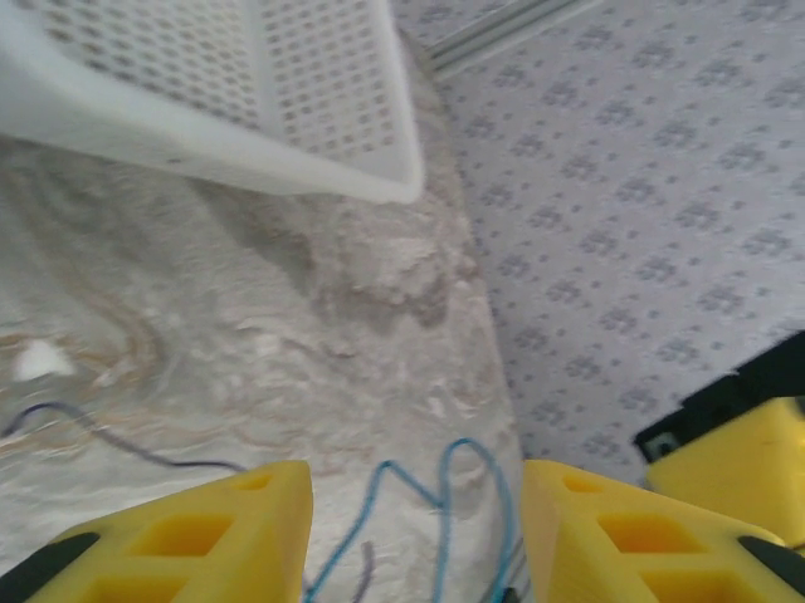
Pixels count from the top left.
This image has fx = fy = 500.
distance from fingertips to the white basket seen at (281, 97)? No need to be exact. Answer: 346 millimeters
